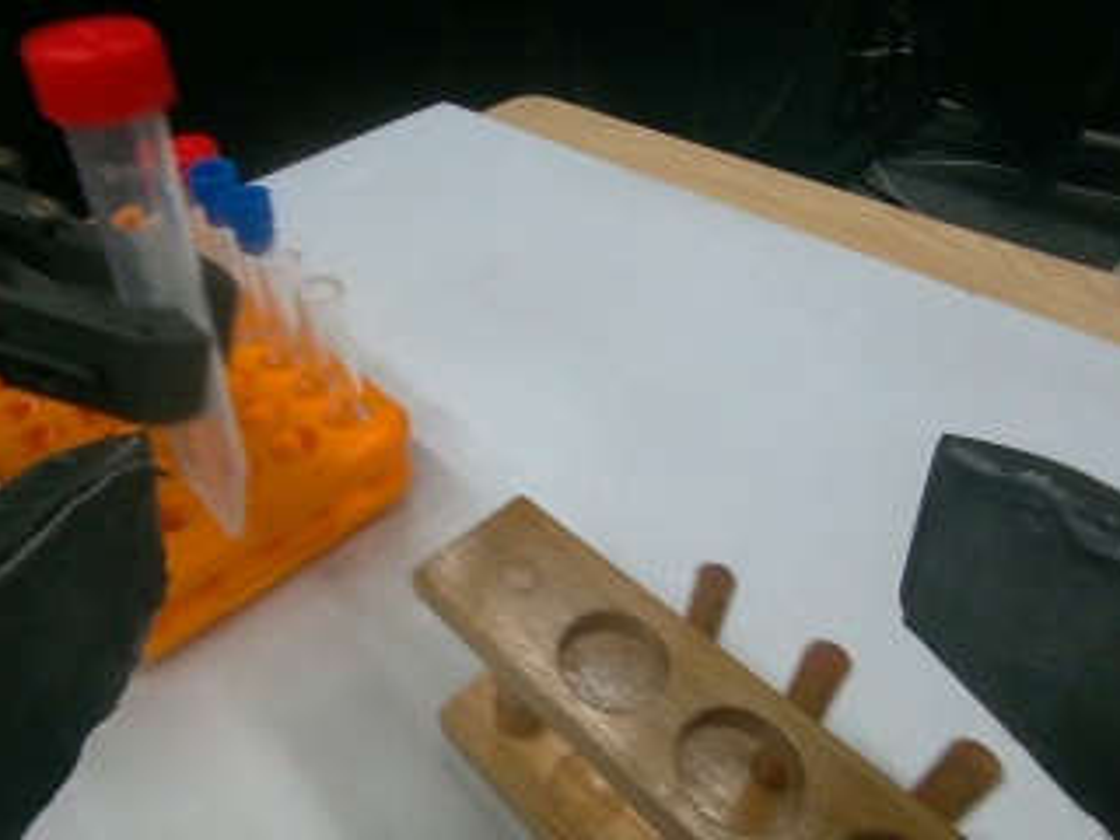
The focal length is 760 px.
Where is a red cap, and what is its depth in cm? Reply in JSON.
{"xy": [96, 64], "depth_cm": 11.6}
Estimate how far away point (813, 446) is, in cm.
30.7
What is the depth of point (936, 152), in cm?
181.2
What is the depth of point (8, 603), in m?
0.06
